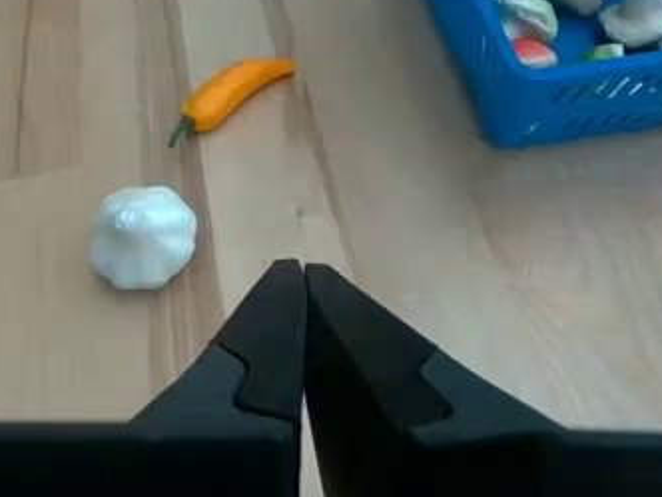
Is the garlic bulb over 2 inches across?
No.
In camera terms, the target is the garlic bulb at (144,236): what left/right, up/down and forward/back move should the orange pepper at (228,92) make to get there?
Left by 1.0 inches, down by 2.0 inches, back by 1.9 inches.
